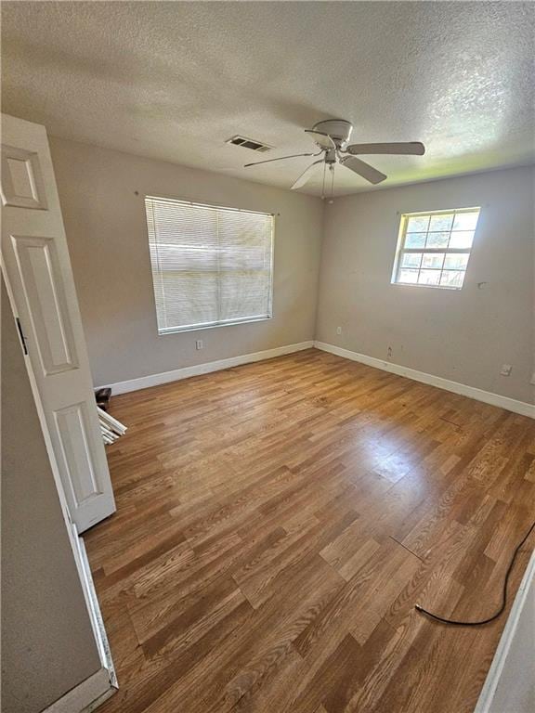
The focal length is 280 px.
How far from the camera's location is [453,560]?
152 cm

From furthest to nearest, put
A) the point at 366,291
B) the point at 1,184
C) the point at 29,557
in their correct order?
the point at 366,291
the point at 1,184
the point at 29,557

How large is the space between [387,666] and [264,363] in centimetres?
342

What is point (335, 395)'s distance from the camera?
3.30 m

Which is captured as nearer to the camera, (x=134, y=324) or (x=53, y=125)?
(x=53, y=125)

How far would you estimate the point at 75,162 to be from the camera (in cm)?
248

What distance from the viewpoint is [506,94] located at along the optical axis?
5.11 feet

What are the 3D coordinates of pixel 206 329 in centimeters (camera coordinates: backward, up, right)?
(-369, 36, -80)

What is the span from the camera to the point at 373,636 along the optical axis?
1188 millimetres

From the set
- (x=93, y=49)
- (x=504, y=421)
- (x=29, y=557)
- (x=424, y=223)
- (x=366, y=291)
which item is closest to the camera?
(x=29, y=557)

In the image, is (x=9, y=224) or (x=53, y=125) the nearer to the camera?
(x=9, y=224)

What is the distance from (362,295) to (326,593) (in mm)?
3752

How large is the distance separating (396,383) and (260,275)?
239 cm

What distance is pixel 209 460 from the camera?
2.21m

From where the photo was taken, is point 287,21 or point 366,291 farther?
point 366,291

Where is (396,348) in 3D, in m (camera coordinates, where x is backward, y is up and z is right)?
(-3.96, 0.11, 1.82)

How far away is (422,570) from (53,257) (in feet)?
7.77

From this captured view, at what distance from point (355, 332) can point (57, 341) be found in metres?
3.93

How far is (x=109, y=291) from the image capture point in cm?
291

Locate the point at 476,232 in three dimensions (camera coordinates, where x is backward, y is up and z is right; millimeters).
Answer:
(-3053, 1353, 2285)

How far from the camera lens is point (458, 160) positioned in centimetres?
259

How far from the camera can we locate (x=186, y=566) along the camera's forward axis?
4.72ft

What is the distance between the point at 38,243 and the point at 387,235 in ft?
12.7
